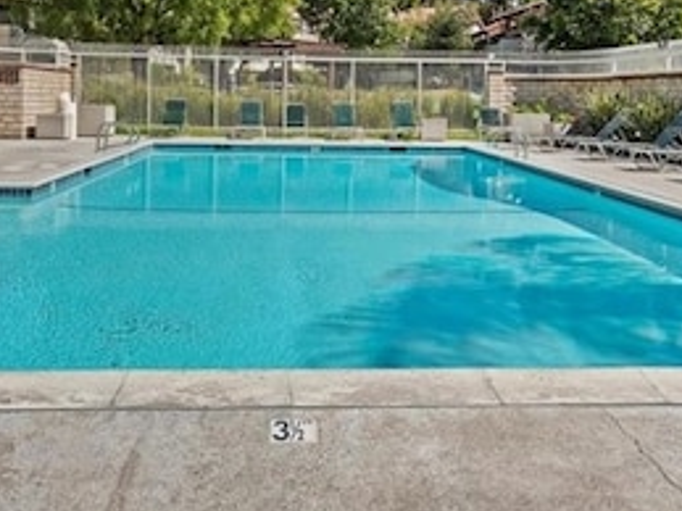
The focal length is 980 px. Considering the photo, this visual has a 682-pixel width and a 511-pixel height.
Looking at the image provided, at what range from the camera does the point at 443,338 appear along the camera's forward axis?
6.15 meters

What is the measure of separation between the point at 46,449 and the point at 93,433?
0.63 ft

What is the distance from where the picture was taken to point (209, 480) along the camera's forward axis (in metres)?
3.01

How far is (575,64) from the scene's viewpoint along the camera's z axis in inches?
933

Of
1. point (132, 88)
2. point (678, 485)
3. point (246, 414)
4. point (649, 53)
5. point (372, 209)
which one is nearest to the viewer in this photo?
point (678, 485)

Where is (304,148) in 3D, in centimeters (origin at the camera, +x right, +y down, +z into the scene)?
(-80, -233, 2102)

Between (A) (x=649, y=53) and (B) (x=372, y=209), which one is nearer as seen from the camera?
(B) (x=372, y=209)

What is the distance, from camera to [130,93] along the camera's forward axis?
23.5m

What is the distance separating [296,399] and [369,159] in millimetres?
16123

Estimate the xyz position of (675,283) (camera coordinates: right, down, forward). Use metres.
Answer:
(2.67, 0.20, 7.94)

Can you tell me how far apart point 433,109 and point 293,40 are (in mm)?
21468

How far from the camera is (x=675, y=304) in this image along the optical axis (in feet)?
23.7

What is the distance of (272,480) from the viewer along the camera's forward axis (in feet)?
9.92

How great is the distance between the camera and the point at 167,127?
2315 centimetres

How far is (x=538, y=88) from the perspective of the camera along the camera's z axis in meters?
24.7

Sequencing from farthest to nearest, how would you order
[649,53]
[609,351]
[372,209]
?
1. [649,53]
2. [372,209]
3. [609,351]

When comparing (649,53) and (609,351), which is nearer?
(609,351)

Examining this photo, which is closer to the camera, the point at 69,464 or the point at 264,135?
the point at 69,464

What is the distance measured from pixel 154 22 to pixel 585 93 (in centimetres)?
1273

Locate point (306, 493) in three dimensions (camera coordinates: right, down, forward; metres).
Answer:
(-0.10, 0.68, 2.93)

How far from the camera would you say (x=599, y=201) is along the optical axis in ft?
40.9

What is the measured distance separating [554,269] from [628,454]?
5261mm

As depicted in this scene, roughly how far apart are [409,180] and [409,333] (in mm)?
9904
